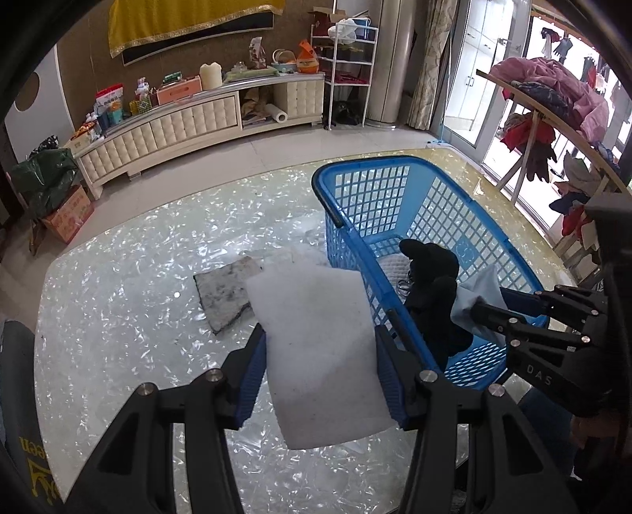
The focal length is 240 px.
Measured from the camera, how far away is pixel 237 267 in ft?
1.020

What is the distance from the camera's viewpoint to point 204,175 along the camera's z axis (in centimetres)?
114.7

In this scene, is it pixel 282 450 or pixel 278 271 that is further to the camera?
pixel 282 450

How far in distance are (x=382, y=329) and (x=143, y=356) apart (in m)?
0.298

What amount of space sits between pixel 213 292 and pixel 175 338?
79 mm

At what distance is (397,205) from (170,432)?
351 mm

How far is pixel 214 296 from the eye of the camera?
11.16 inches

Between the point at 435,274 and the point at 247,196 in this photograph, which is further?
the point at 247,196

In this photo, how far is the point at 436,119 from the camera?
159.8 centimetres

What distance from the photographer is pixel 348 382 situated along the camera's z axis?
9.9cm

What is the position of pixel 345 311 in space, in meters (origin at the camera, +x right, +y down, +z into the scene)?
(0.012, 0.021, 0.111)

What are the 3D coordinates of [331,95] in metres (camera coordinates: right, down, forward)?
(0.081, -1.131, 1.326)

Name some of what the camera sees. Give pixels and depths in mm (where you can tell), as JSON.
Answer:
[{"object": "shiny pearly table", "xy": [118, 300], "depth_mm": 274}, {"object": "cream TV cabinet", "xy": [189, 118], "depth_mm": 1082}, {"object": "blue basket", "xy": [343, 221], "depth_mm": 202}, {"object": "toy", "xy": [430, 276]}, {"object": "cloth", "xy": [479, 295], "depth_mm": 172}]

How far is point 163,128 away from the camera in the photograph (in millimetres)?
1034

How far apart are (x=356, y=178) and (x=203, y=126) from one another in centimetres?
138.3

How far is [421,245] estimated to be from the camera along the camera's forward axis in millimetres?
232

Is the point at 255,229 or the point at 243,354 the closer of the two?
the point at 243,354

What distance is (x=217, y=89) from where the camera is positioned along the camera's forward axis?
3.341 ft
